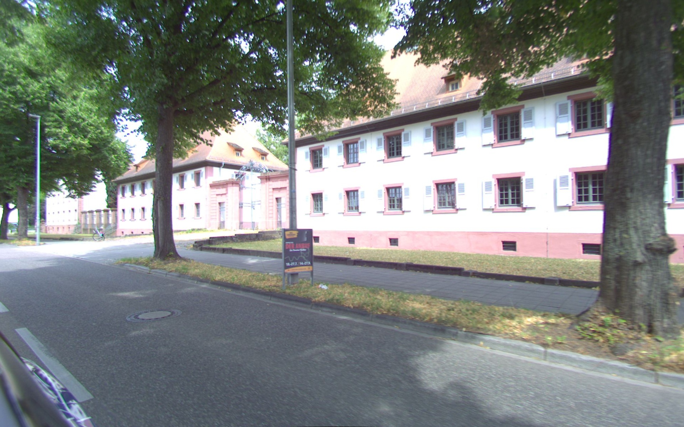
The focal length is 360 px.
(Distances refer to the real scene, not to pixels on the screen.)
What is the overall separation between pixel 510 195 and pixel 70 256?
836 inches

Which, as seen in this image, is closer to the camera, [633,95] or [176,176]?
[633,95]

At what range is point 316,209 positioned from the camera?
24.9 meters

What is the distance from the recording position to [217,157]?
34.1 m

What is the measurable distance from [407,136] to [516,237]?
25.2ft

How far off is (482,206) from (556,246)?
11.5 feet

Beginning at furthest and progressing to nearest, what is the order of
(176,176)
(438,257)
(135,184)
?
(135,184) > (176,176) > (438,257)

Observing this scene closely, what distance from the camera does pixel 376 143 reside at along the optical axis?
2118 cm

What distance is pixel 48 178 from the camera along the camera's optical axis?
1098 inches

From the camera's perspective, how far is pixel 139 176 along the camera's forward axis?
4304 centimetres

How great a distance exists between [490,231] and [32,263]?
18.0m

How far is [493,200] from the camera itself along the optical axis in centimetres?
1676

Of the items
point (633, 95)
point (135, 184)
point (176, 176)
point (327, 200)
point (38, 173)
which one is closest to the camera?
point (633, 95)

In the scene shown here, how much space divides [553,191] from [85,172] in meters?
34.2

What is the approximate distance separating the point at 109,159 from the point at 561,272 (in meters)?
31.0

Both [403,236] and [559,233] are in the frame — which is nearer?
[559,233]

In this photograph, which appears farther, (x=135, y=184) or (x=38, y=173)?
(x=135, y=184)

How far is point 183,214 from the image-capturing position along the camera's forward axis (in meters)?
36.2

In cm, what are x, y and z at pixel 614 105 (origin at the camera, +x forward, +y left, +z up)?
(407, -319, 120)

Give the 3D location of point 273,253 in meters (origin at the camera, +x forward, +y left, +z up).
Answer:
(13.25, 2.34, -1.51)

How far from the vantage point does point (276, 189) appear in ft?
90.3

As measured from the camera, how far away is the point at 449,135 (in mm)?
19470

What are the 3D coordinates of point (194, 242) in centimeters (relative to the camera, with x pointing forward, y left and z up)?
(2004, 801, -163)
